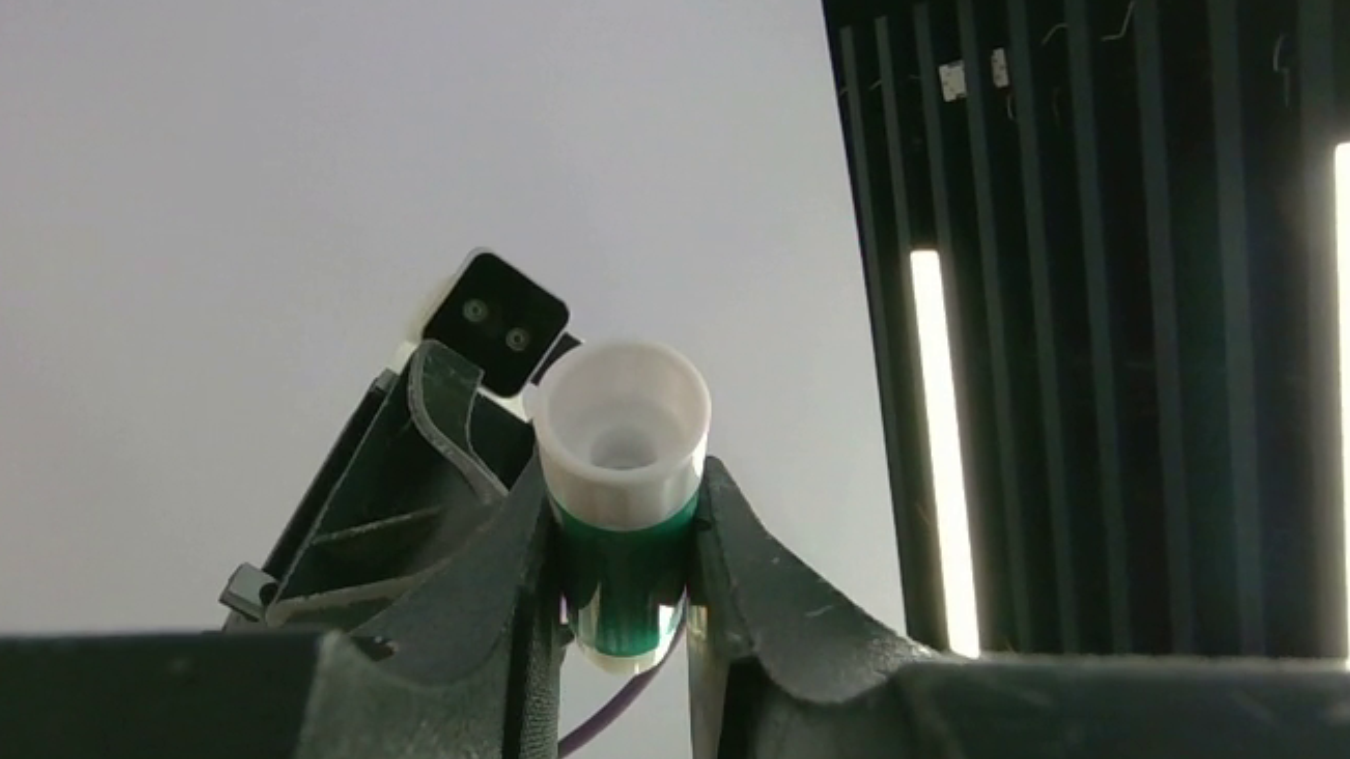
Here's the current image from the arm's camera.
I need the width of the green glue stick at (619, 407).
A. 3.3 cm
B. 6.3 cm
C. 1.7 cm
C
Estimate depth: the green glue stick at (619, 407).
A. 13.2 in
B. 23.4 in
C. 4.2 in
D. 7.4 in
C
